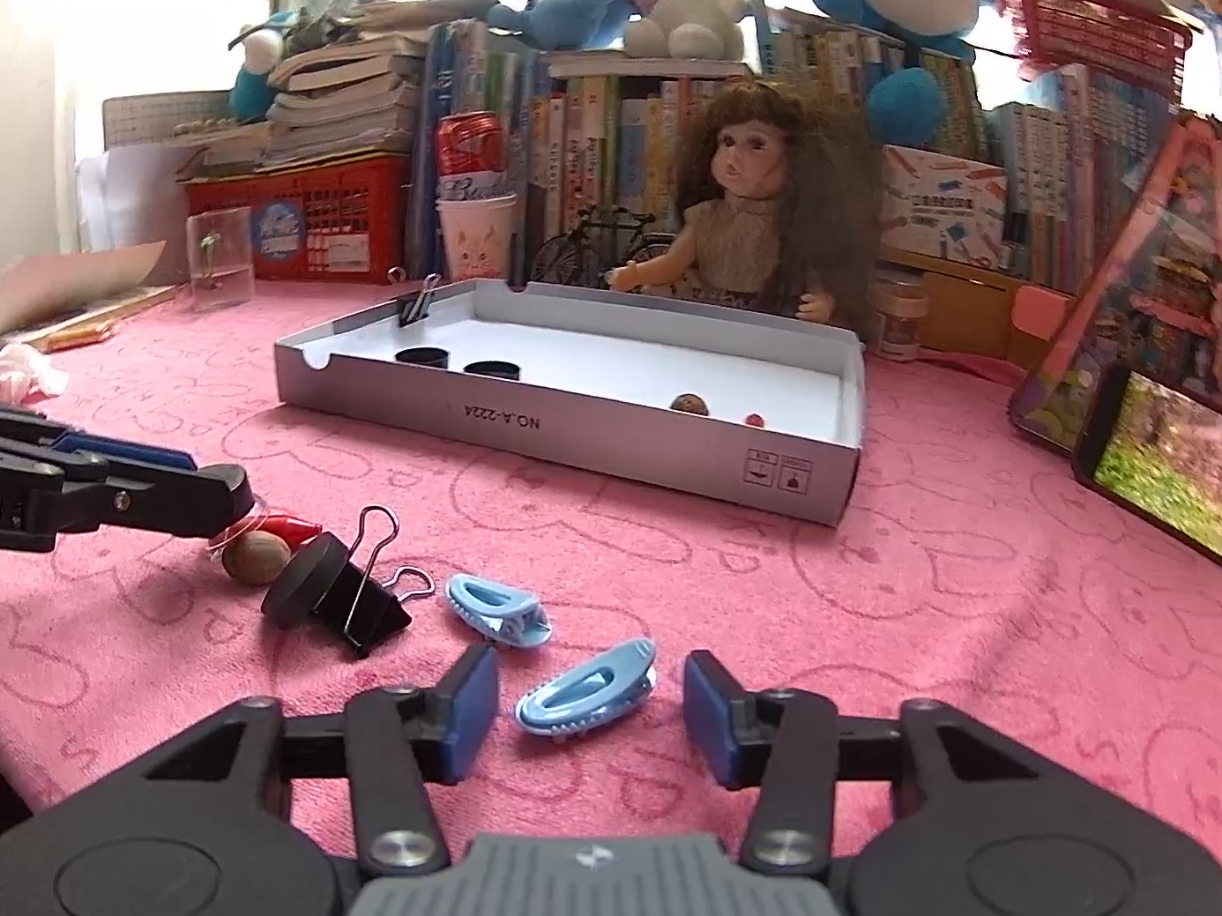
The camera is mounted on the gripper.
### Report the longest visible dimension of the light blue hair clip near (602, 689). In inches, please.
1.4 in

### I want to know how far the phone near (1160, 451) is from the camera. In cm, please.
27.4 cm

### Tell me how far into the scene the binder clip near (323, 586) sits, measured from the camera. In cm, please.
17.5 cm

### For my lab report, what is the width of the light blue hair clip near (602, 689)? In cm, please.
1.6 cm

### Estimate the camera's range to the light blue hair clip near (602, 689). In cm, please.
16.0 cm

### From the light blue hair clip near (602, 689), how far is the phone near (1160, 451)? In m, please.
0.352 m

